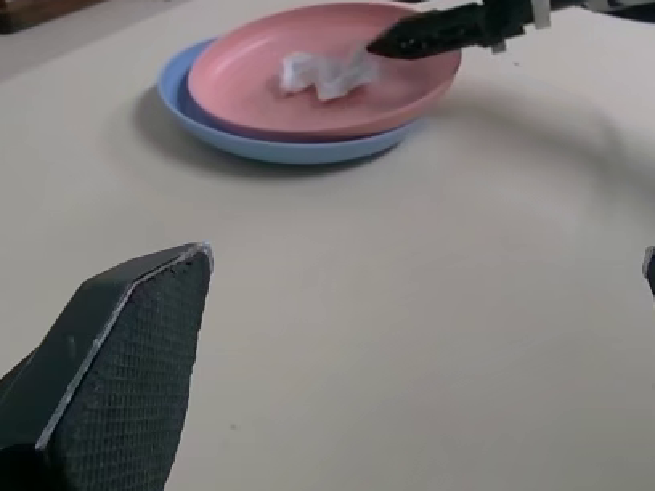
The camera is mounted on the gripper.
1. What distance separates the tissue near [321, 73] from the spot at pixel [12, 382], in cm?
About 41.7 centimetres.
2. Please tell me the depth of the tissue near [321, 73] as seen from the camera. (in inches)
About 18.1 inches.
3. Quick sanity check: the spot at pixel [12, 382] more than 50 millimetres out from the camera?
Yes.
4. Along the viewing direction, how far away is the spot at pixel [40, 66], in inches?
About 20.2 inches.
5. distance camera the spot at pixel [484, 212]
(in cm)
About 35.8 centimetres.
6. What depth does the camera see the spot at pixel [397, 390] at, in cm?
About 25.9 centimetres.
